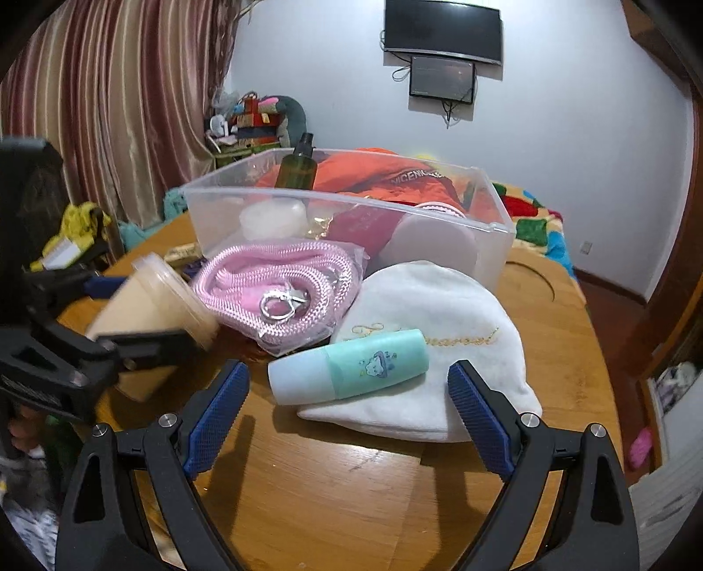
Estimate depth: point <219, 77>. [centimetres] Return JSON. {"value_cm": 150.7}
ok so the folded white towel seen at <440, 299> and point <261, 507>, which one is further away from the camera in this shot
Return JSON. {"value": "folded white towel seen at <440, 299>"}
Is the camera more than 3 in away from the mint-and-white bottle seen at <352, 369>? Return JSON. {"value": true}
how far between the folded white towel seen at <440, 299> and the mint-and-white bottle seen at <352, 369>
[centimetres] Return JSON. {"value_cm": 5.7}
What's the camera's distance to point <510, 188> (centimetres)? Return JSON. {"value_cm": 80.4}
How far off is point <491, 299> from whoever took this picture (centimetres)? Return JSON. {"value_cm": 12.9}
